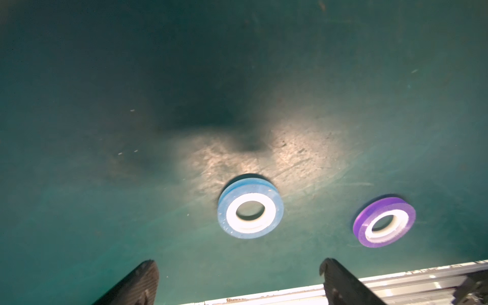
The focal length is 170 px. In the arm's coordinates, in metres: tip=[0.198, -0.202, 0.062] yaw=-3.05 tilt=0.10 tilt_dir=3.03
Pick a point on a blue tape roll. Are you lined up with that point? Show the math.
Blue tape roll: pixel (246, 189)
Going straight down, the gripper lands at: (236, 201)
Offset right in the image: about 0.008 m
Offset up in the image: about 0.009 m
Image right, in the arm's axes = (cos(yaw), sin(yaw)) = (cos(-3.05), sin(-3.05)) = (-0.996, -0.091)
Image up, in the arm's axes = (-sin(yaw), cos(yaw)) = (0.091, -0.996)
Move = offset right * image right + offset up * image up = 0.008 * (-0.996, -0.091) + 0.009 * (0.091, -0.996) = (-0.007, -0.010) m
New position = tip + move = (0.198, -0.202) + (-0.007, -0.010) = (0.191, -0.212) m
Length of the move = sqrt((-0.007)^2 + (-0.010)^2) = 0.012 m
Lined up (within 0.02 m)? 0.012 < 0.02, so yes
